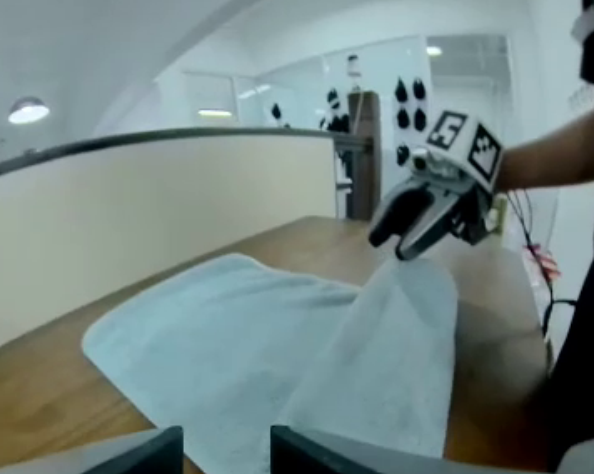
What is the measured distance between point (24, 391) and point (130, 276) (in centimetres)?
28.4

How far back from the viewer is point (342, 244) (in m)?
0.57

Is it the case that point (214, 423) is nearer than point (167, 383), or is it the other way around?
point (214, 423)

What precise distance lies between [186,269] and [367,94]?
138.3 cm

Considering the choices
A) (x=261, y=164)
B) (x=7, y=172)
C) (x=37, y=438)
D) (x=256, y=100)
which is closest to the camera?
(x=37, y=438)

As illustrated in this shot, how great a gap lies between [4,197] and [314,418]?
0.50m

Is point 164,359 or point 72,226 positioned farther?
point 72,226

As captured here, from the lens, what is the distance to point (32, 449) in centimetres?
8.2

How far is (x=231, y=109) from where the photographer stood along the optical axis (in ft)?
12.08

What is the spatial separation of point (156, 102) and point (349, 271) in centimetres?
334.4

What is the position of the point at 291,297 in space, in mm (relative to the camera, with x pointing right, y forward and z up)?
(-6, 336, -81)

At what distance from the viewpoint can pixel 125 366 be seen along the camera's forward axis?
0.649 feet

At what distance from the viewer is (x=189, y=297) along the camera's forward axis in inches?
13.02

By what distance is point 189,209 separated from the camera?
0.51 metres

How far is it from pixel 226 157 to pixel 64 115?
4702 mm

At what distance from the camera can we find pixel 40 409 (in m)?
0.12

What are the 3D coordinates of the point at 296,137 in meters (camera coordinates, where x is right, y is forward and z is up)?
(0.005, 0.795, 0.303)

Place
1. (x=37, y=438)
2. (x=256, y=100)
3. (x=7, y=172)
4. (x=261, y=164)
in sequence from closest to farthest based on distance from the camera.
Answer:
(x=37, y=438), (x=7, y=172), (x=261, y=164), (x=256, y=100)

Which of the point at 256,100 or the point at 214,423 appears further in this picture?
the point at 256,100

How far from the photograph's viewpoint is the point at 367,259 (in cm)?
48.9

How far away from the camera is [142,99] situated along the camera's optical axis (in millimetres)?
2763

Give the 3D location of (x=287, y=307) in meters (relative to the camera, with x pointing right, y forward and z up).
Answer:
(-0.009, 0.311, -0.088)

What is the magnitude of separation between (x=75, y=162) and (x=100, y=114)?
13.508ft
